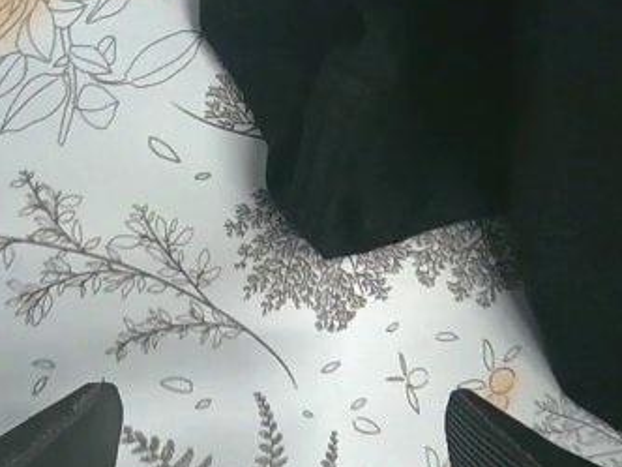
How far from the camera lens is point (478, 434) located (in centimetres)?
12.4

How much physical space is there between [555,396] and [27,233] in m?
0.172

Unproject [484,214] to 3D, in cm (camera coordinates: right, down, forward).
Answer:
(4.8, -0.5, 20.7)

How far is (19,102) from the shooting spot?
0.526ft

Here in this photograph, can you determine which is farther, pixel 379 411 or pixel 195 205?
pixel 379 411

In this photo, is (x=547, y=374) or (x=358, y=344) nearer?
(x=358, y=344)

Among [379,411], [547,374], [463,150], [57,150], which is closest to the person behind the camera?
[57,150]

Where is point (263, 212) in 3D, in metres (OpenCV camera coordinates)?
(-0.012, -0.005, 0.188)

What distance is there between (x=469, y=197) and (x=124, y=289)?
0.093 meters

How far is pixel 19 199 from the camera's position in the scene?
0.536 ft

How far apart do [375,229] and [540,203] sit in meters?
0.044

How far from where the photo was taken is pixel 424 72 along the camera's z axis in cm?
17.5

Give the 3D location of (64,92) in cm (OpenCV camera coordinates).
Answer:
(-5.4, -3.1, 16.4)

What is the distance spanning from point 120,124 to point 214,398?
0.074 metres

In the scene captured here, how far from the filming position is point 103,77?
16.7cm

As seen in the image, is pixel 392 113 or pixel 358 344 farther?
pixel 358 344

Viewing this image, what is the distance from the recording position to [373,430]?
21.4cm

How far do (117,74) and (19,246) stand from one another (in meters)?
0.045

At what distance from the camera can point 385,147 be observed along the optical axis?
0.583 feet

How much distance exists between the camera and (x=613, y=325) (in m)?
0.216

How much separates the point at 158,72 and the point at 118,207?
0.105ft

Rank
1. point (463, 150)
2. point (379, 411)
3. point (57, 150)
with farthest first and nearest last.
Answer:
point (379, 411)
point (463, 150)
point (57, 150)

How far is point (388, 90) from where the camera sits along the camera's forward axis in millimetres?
173
